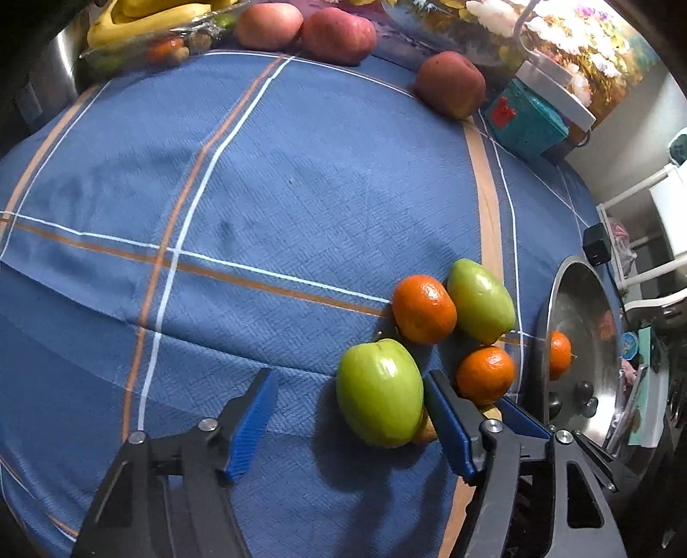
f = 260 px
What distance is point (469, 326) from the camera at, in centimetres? Point (469, 326) sits about 13.8 centimetres away.
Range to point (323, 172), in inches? 5.9 inches from the camera.
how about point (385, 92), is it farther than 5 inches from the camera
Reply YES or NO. YES
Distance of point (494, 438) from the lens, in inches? 2.5 inches or so.
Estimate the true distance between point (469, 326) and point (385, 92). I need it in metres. roughly 0.224 metres
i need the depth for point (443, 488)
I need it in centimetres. The depth is 13.2 centimetres.
